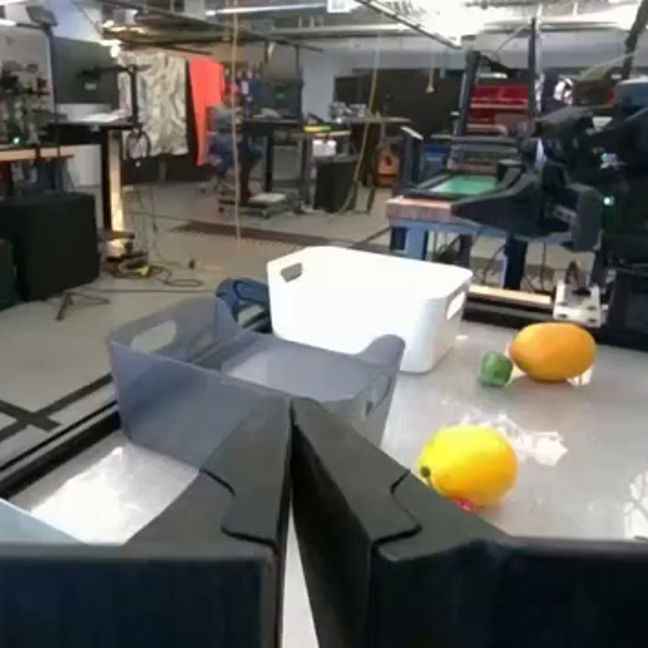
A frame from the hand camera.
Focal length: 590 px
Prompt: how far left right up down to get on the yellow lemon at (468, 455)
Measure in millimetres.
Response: 131 mm to the right; 145 mm down

